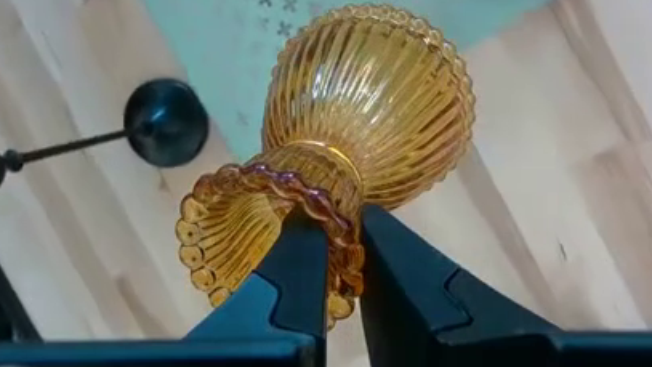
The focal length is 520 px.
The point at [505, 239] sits 37 cm from the camera.
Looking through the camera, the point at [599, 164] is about 35 cm away.
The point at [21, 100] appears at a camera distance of 41 cm.
